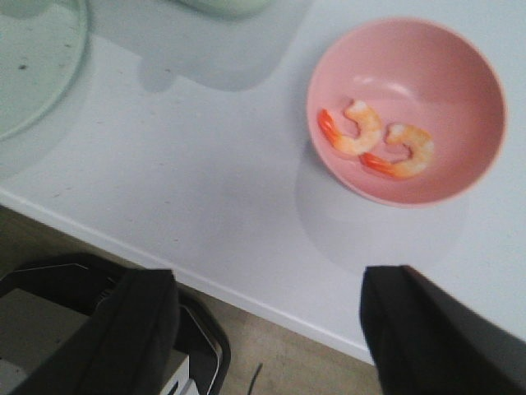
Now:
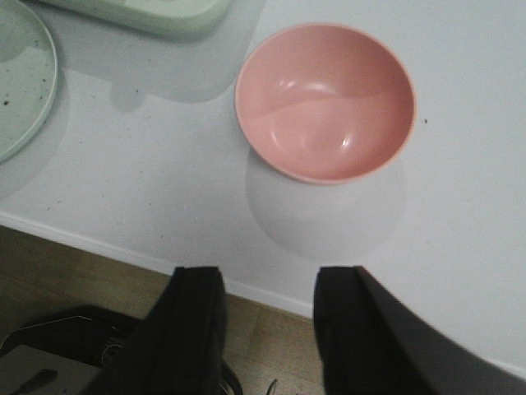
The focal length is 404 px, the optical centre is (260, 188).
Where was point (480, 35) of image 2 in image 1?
out of view
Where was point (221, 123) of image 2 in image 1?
[256, 119]
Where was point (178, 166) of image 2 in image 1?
[205, 163]
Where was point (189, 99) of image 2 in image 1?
[224, 88]
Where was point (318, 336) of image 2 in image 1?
on the gripper
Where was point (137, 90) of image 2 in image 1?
[168, 70]
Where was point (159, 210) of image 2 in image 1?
[180, 209]
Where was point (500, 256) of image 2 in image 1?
out of view
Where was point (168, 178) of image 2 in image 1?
[192, 174]
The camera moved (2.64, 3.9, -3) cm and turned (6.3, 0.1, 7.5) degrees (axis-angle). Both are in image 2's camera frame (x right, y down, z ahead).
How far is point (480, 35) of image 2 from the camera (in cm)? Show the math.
Match in image 1: out of view, so can't triangulate
Depth by eye ≈ 39.1 cm
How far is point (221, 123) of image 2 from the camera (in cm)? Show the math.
Match in image 1: (256, 119)
Lens distortion: small
Corrected for the turn = (256, 119) rotated by (-6.3, -0.1, -7.5) degrees = (249, 165)
Shift in y = 165 - 123 = 42 px
Pixels from centre = 165 - 188 = -23 px
Depth = (focal length · move down - pixels from centre · move ahead) / shift = (404 · 3.9 - (-23) · (-3)) / 42 = (1575.6 - 69) / 42 = 1506.6 / 42 = 35.9 cm
